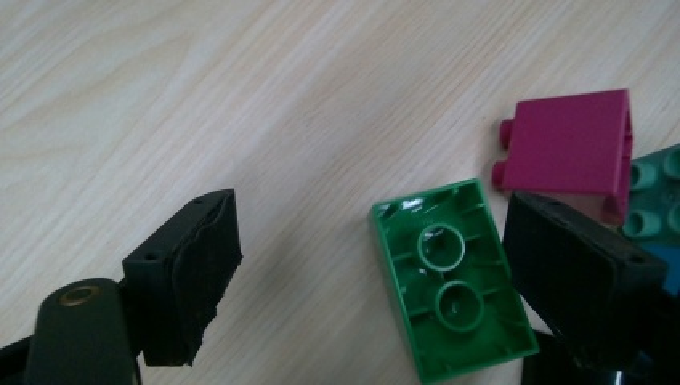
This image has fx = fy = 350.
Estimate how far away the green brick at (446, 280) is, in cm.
9.2
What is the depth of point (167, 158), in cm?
12.5
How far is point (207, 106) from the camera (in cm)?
12.9
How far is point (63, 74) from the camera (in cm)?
13.1
